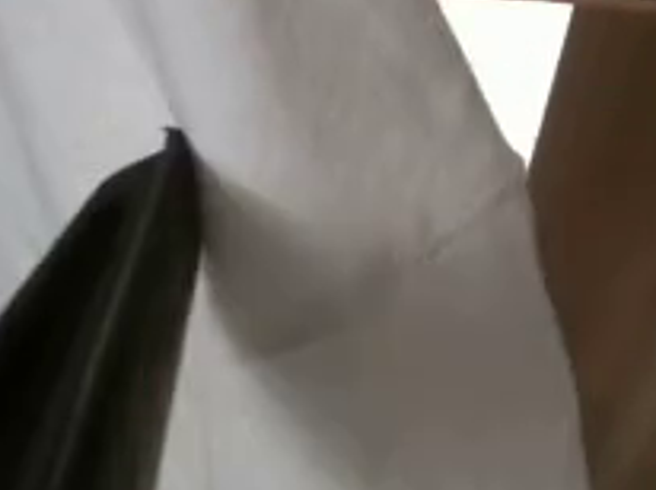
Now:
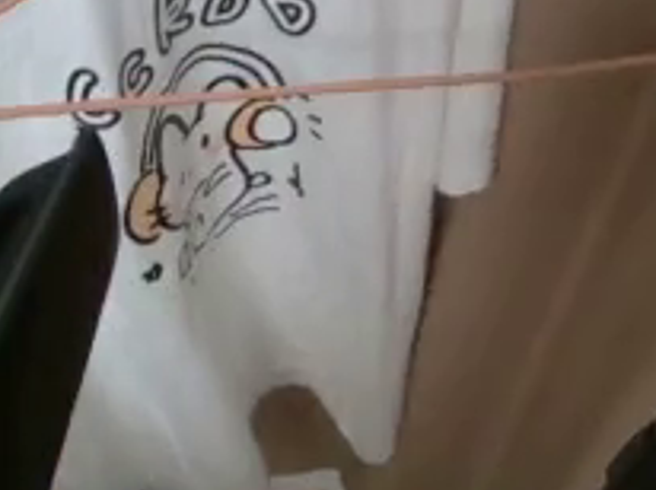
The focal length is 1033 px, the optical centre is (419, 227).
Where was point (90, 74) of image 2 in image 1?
out of view
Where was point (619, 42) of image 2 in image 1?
out of view
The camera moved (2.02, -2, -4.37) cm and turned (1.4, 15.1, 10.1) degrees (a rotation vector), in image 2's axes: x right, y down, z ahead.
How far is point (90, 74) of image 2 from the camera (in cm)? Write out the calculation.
In image 1: out of view, so can't triangulate
Depth ≈ 58.0 cm
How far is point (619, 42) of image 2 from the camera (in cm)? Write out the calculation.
In image 1: out of view, so can't triangulate
Depth ≈ 65.9 cm
